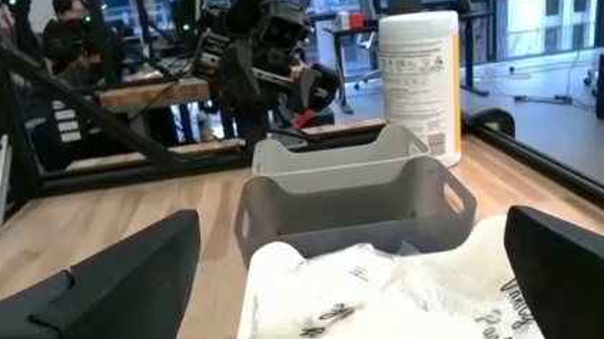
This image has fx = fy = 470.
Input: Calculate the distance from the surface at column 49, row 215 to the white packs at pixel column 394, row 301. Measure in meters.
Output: Roughly 0.554 meters
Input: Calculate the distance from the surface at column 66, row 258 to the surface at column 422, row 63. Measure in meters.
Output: Roughly 0.495 meters
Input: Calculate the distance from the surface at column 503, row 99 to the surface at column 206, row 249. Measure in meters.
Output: Roughly 4.433 meters
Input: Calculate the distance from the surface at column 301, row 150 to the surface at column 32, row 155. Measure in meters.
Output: Roughly 0.421 meters
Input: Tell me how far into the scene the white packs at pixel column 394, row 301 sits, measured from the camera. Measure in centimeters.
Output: Roughly 32.9 centimeters
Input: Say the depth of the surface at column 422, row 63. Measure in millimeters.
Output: Roughly 605 millimeters
